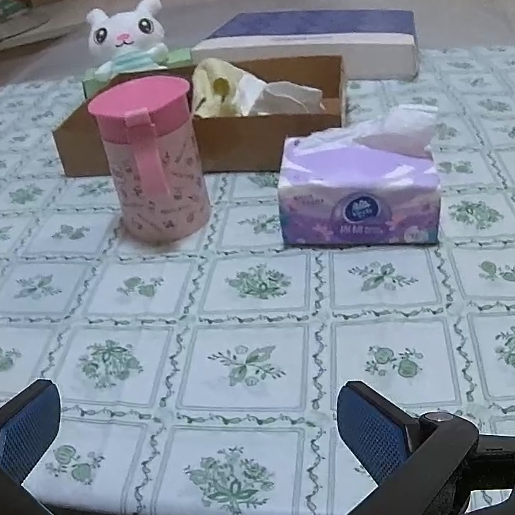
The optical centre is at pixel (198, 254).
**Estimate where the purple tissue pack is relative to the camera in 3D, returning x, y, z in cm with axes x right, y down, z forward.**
[13.0, -4.8, 41.3]

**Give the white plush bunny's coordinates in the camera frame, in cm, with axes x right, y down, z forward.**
[-11.9, -35.3, 78.2]

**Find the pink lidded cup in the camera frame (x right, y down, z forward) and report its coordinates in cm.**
[-3.8, -8.6, 44.2]

